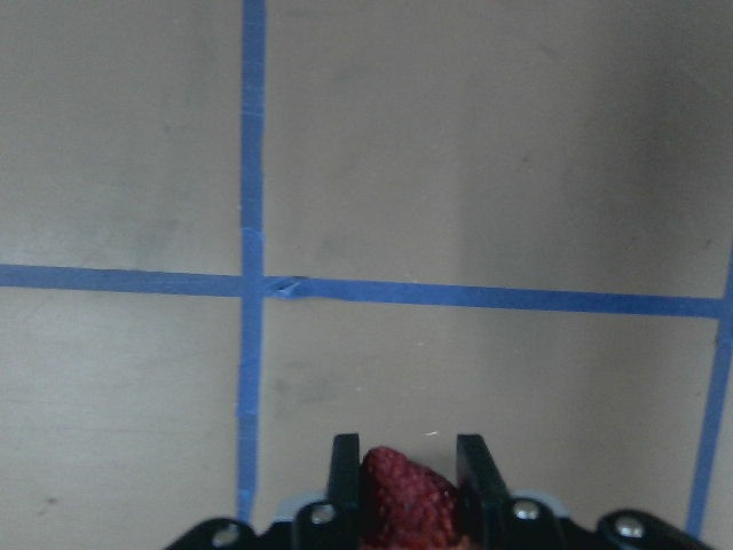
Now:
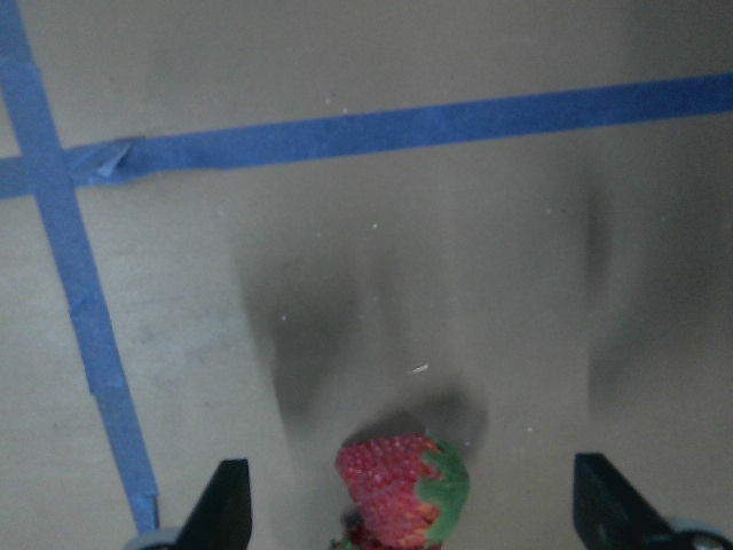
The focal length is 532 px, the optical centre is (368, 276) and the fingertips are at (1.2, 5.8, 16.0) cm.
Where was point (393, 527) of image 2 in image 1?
[428, 532]
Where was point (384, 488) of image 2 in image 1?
[422, 498]
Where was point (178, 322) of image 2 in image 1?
[298, 381]
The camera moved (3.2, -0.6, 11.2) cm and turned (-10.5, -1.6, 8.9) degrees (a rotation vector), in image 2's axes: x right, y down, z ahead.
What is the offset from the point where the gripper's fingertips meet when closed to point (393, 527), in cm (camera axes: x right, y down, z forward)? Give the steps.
In image 1: (428, 532)
Lens distortion: small
Corrected for the turn = (428, 532) rotated by (10.5, 1.6, -8.9) degrees = (468, 409)
Parallax in y = 409 - 527 = -118 px
Pixels from centre = 409 - 276 = 133 px
Depth = (focal length × move down - pixels from centre × move ahead) / parallax = (532 × (-0.6) - 133 × 11.2) / (-118) = (-319.2 - 1489.6) / (-118) = -1808.8 / (-118) = 15.3 cm
Right of the camera = (x - centre x) × depth / focal length = (393 - 368) × 15.3 / 532 = 0.7 cm
Down from the camera = (y - centre y) × depth / focal length = (527 - 276) × 15.3 / 532 = 7.2 cm
Offset = (right, down, depth) - fingertips = (0.7, 7.2, 15.3) - (1.2, 5.8, 16.0) = (-0.5, 1.4, -0.7) cm
Is that point where the fingertips would close? maybe
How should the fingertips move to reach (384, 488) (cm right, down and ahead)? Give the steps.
In image 1: (422, 498)
Lens distortion: small
Corrected for the turn = (422, 498) rotated by (10.5, 1.6, -8.9) degrees = (458, 380)
Parallax in y = 380 - 488 = -108 px
Pixels from centre = 380 - 276 = 104 px
Depth = (focal length × move down - pixels from centre × move ahead) / parallax = (532 × (-0.6) - 104 × 11.2) / (-108) = (-319.2 - 1164.8) / (-108) = -1484 / (-108) = 13.7 cm
Right of the camera = (x - centre x) × depth / focal length = (384 - 368) × 13.7 / 532 = 0.4 cm
Down from the camera = (y - centre y) × depth / focal length = (488 - 276) × 13.7 / 532 = 5.5 cm
Offset = (right, down, depth) - fingertips = (0.4, 5.5, 13.7) - (1.2, 5.8, 16.0) = (-0.8, -0.3, -2.3) cm
Is that point where the fingertips would close? yes
